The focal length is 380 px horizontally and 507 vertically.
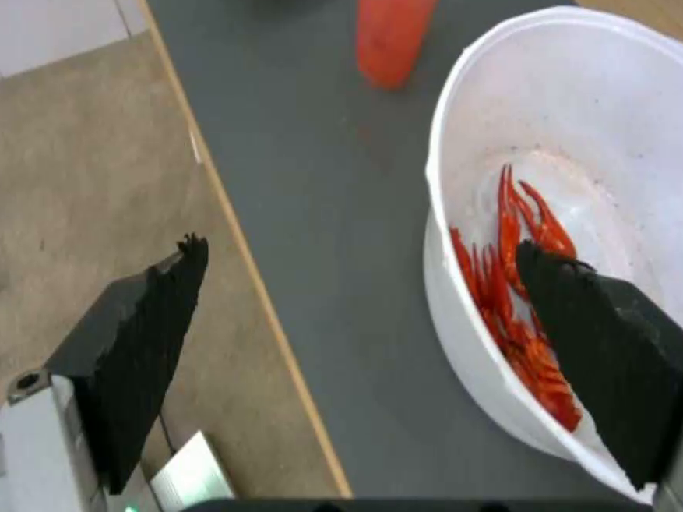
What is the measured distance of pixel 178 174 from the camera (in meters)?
1.10

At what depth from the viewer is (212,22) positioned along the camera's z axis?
36.1 cm

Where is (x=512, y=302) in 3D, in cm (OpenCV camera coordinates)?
(12.5, 2.6, 28.0)

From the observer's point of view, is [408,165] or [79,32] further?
[79,32]

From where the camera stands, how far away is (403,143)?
1.089ft

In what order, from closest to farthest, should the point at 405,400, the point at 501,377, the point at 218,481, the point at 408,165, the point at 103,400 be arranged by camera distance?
the point at 103,400
the point at 501,377
the point at 405,400
the point at 408,165
the point at 218,481

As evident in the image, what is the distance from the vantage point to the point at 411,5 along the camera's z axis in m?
0.28

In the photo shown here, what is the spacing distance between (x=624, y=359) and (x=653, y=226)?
28.0cm

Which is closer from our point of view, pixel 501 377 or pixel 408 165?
pixel 501 377

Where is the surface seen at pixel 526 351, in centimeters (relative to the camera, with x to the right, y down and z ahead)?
(11.9, 4.6, 24.5)

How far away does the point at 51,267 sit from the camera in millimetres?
1009

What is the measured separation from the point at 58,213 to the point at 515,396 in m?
1.25

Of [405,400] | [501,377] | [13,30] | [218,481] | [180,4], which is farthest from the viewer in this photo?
[13,30]

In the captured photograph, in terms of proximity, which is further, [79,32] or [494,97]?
[79,32]

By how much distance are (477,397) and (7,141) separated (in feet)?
4.71

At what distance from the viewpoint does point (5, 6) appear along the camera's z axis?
3.453 feet

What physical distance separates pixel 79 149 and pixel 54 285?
1.065 ft

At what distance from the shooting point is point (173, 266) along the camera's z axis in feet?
0.33

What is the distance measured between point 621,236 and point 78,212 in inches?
48.69

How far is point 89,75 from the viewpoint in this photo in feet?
3.92

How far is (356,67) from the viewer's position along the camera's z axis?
1.165 ft

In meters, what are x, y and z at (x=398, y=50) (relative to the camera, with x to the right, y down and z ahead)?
(0.047, -0.130, 0.317)

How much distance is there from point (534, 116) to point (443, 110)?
0.12m
